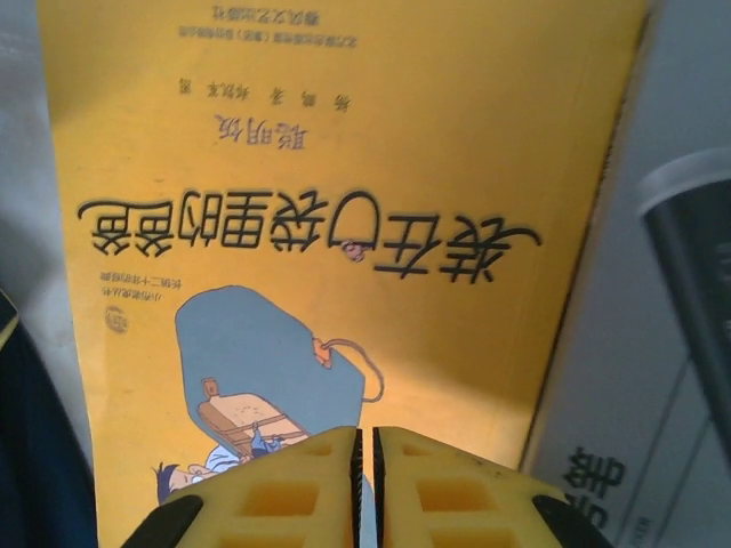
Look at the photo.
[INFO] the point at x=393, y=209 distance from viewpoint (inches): 4
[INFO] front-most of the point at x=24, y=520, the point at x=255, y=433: point at x=255, y=433
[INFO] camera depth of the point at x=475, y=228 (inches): 4
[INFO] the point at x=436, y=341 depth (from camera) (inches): 4
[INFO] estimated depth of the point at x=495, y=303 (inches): 4
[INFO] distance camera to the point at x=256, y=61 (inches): 4
